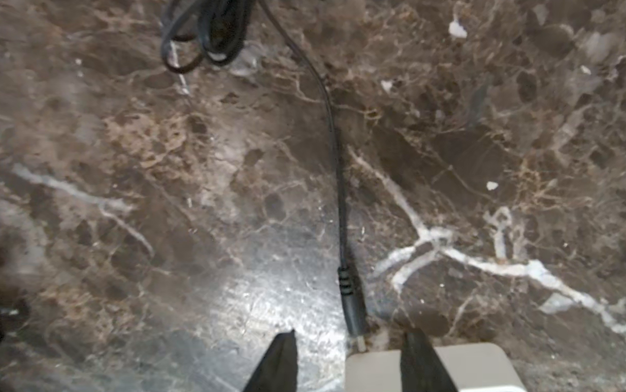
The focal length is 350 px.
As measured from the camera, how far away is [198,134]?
13.7cm

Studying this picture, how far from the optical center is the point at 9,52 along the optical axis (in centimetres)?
13.6

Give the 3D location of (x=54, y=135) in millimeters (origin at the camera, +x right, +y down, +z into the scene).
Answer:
(-98, -23, 143)

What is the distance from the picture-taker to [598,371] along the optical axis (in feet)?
0.48

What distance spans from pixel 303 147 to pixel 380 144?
0.03m

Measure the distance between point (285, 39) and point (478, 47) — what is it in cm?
7.0

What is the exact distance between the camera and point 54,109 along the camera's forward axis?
0.461 ft

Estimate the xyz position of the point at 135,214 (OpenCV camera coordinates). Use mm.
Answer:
(-70, 6, 148)

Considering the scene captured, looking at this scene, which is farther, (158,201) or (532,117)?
(158,201)

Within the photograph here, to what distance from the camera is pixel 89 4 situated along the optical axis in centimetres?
12.8

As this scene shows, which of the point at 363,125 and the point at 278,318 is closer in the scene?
the point at 363,125

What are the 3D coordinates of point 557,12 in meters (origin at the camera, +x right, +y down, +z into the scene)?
(0.087, -0.061, 0.109)

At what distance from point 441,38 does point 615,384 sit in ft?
0.51

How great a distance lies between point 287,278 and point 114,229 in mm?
72

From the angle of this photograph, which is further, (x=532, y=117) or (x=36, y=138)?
(x=36, y=138)

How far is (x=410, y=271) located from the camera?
0.466ft

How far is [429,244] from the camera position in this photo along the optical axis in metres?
0.14

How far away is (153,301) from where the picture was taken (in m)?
0.16

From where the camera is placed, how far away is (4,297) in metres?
0.17

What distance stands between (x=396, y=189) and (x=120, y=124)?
0.11 metres

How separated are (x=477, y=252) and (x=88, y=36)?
0.546 feet
